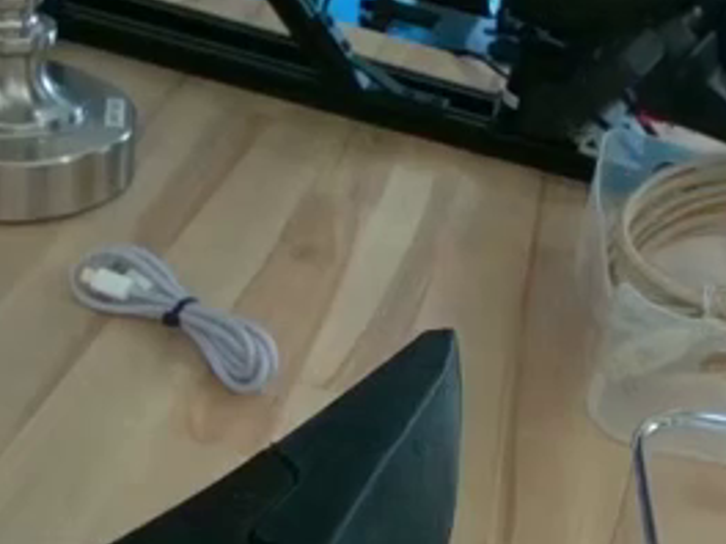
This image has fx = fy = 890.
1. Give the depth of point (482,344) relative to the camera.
458 millimeters
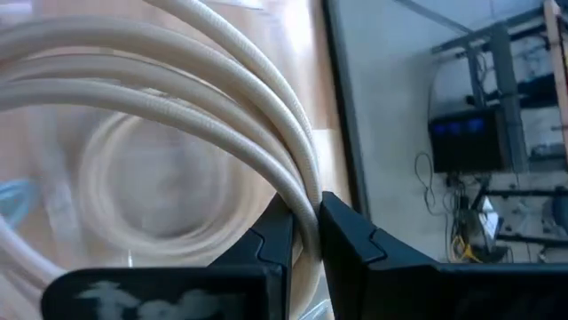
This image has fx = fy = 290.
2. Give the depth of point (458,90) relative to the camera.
2954 millimeters
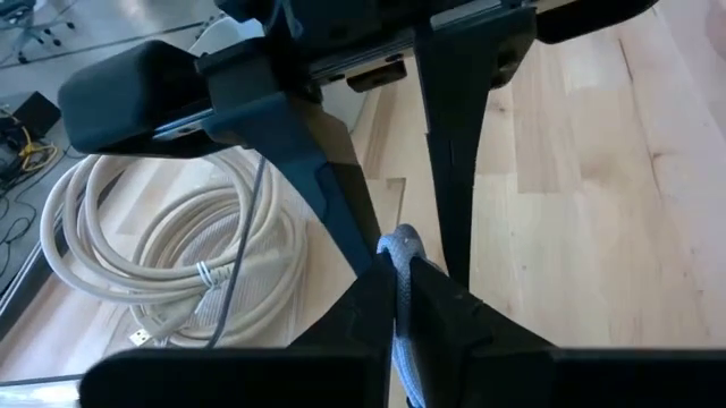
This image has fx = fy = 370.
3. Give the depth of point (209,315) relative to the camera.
260 millimeters
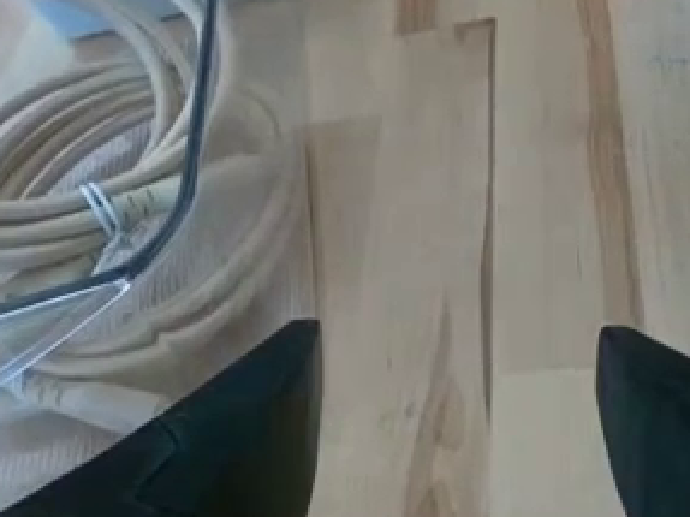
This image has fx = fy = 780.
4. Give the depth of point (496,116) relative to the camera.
273 millimeters
